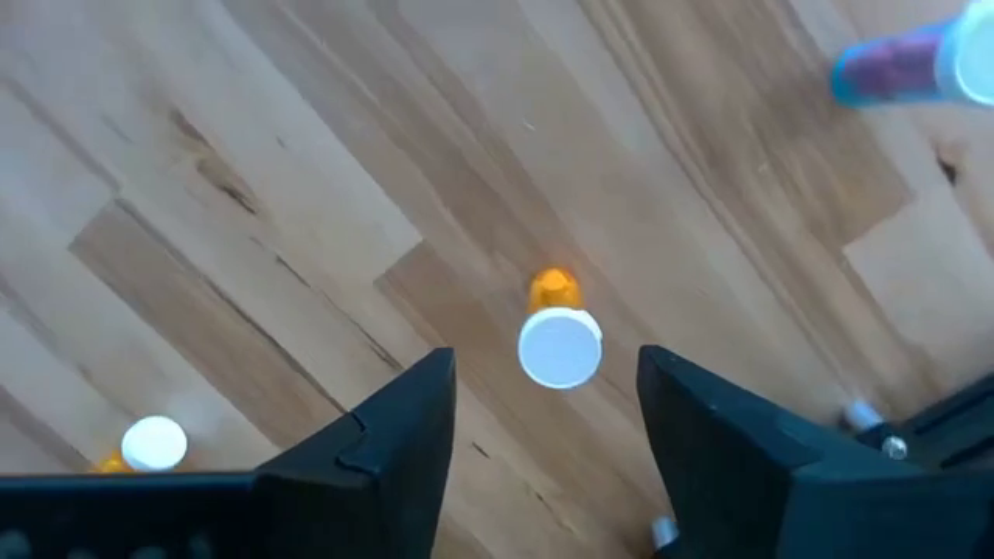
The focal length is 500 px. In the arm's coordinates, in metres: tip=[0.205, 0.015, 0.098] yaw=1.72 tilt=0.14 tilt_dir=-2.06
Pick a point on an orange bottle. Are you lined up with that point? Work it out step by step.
Orange bottle: pixel (558, 333)
Where the gripper would land: (560, 255)
Offset right in the image ≈ 0.000 m
Offset up in the image ≈ -0.010 m
Image right, in the arm's axes = (cos(yaw), sin(yaw)) = (cos(1.72), sin(1.72)) = (-0.149, 0.989)
Image up, in the arm's axes = (-sin(yaw), cos(yaw)) = (-0.989, -0.149)
Move = offset right × image right + offset up × image up = 0.000 × (-0.149, 0.989) + (-0.010) × (-0.989, -0.149) = (0.010, 0.001) m
Goal = tip + move = (0.205, 0.015) + (0.010, 0.001) = (0.215, 0.016) m
Distance to move = √(0.010² + 0.001²) = 0.010 m
Lined up (within 0.02 m)? 0.010 < 0.02, so yes
